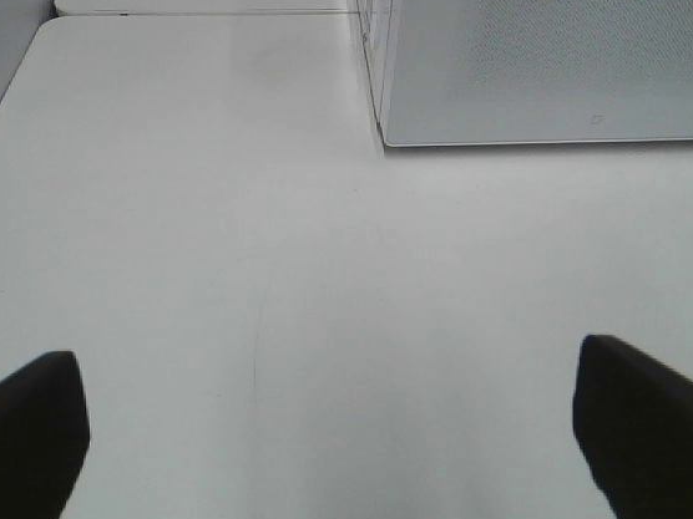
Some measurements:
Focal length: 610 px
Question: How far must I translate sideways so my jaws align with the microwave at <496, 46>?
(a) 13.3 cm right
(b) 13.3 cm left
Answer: a

